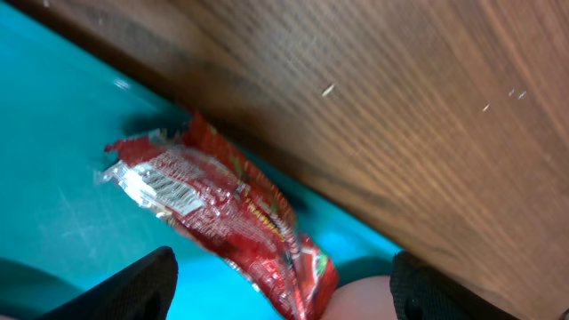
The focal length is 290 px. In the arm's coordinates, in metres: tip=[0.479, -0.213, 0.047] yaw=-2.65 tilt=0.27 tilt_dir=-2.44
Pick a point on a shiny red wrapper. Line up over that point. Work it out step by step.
Shiny red wrapper: pixel (222, 221)
Spot straight below the gripper: (268, 222)
Offset right in the picture ≈ -0.018 m
Offset up in the picture ≈ 0.004 m
Picture right, in the arm's axes = (cos(yaw), sin(yaw)) = (cos(-2.65), sin(-2.65)) = (-0.882, -0.472)
Picture up, in the arm's axes = (-sin(yaw), cos(yaw)) = (0.472, -0.882)
Move = offset right × picture right + offset up × picture up = -0.018 × (-0.882, -0.472) + 0.004 × (0.472, -0.882) = (0.018, 0.005) m
Target = tip + move = (0.479, -0.213) + (0.018, 0.005) = (0.497, -0.208) m
Distance to move = √(0.018² + 0.005²) = 0.019 m
Lined up already (within 0.02 m)? 0.019 < 0.02, so yes
